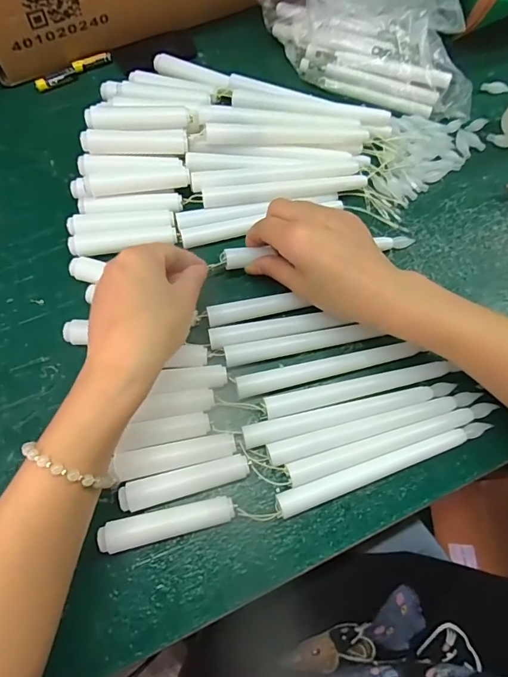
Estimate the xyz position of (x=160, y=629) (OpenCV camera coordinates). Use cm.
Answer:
(-6.1, 18.9, 27.8)

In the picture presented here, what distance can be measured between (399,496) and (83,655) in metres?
0.233

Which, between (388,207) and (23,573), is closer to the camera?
(23,573)

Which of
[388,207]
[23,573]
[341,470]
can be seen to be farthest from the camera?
[388,207]

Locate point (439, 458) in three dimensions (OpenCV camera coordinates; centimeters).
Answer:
(13.8, 9.0, 31.9)

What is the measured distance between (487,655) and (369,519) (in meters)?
0.125

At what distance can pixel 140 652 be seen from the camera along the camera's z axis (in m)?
0.274

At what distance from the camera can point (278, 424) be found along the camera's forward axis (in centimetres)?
31.7

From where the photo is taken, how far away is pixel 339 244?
0.296 m

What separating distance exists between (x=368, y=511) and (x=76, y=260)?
0.981ft

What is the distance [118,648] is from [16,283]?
0.923ft

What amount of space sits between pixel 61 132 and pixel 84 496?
0.349m

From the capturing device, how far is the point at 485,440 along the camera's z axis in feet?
1.063

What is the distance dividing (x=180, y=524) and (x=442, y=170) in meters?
0.390

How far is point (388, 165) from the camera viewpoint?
1.341 ft

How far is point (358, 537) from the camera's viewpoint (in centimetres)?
30.1

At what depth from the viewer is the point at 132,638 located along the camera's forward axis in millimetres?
275

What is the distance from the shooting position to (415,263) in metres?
0.384

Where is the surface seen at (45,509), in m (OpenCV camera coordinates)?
(-0.104, 0.085, 0.212)

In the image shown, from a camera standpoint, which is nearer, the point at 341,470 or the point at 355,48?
the point at 341,470

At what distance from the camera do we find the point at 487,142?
433 millimetres

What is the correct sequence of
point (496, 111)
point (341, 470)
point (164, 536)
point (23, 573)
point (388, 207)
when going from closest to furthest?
1. point (23, 573)
2. point (164, 536)
3. point (341, 470)
4. point (388, 207)
5. point (496, 111)

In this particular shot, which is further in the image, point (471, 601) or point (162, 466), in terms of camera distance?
point (471, 601)
